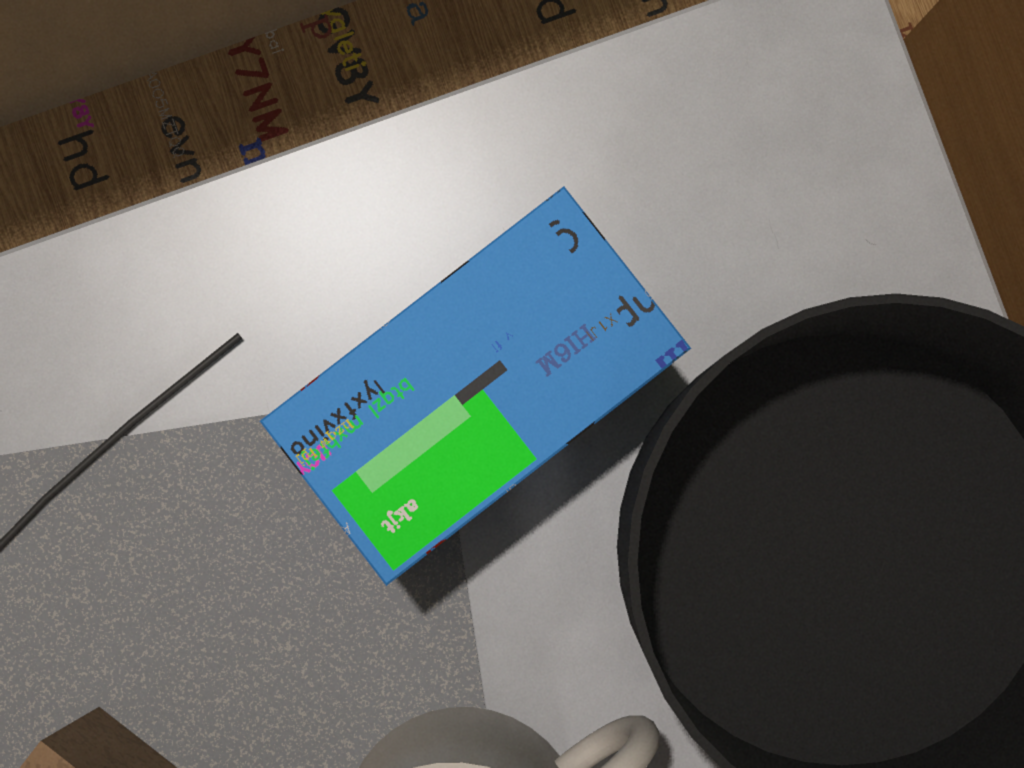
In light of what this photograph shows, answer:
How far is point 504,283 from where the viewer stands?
53.7cm

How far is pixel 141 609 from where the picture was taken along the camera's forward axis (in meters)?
0.604

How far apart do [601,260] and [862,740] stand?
0.208 metres

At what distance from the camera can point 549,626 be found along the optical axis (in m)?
0.605

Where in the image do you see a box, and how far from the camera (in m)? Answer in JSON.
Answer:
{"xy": [475, 385], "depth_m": 0.535}

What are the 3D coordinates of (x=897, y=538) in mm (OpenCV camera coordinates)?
(143, 57, 603)

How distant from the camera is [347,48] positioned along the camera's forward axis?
1298 millimetres

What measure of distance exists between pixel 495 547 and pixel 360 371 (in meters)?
0.106

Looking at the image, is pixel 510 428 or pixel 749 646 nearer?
pixel 510 428

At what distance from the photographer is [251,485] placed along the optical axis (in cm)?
60.6

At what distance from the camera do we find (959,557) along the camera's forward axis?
1.976 ft

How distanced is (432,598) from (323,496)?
89 mm

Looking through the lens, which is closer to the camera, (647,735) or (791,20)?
(647,735)

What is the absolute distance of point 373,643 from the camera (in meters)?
0.603

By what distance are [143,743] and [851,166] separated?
0.340m

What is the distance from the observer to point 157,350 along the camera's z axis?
610 mm

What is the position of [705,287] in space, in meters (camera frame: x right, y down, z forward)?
(0.073, -0.036, 0.611)
